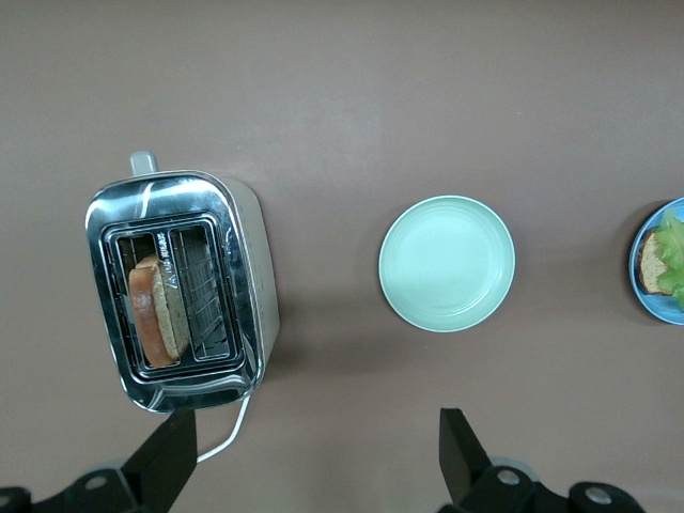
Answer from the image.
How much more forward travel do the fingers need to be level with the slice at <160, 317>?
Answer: About 21.7 centimeters, forward only.
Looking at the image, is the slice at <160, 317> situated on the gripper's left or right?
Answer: Left, no doubt.
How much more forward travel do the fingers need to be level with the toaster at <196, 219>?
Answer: Roughly 25.0 centimeters.
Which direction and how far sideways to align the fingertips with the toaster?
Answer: Something like 13.7 centimeters left.
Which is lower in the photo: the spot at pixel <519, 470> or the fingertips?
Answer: In the photo, the spot at pixel <519, 470> appears lower than the fingertips.
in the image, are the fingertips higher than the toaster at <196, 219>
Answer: No.
